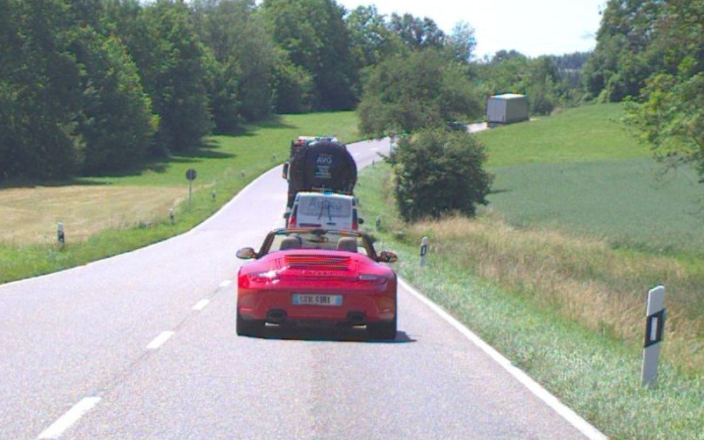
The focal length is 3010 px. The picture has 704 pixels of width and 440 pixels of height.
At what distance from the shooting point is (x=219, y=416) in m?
21.4

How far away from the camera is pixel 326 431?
20.2 meters

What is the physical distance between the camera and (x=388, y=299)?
33020 millimetres

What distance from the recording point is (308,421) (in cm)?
2112

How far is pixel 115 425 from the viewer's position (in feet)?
66.4

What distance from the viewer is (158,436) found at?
19511mm
